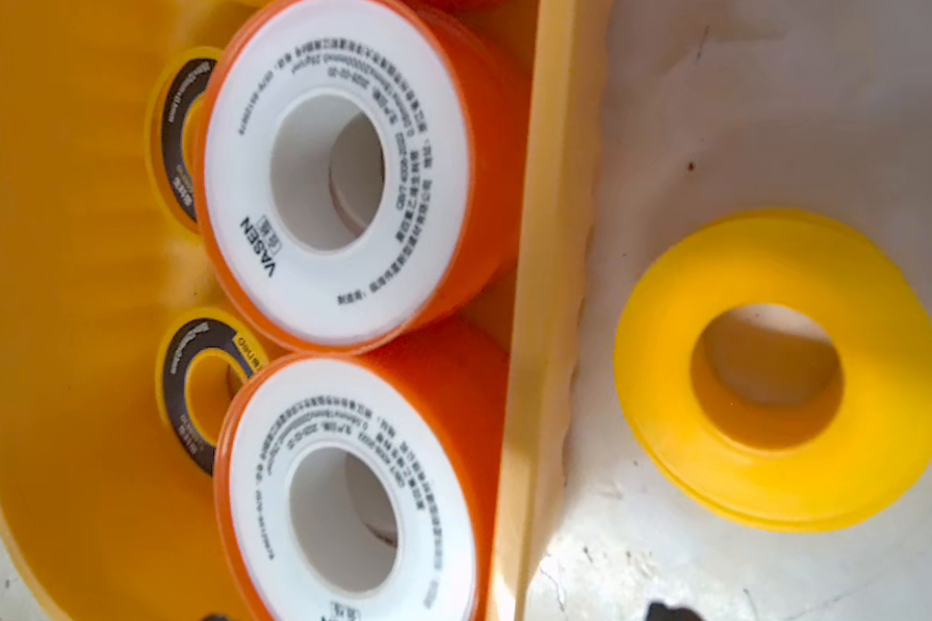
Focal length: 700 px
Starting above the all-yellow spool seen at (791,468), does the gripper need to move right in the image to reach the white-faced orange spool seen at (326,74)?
no
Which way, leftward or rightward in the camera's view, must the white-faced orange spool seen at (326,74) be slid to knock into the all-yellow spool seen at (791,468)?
rightward
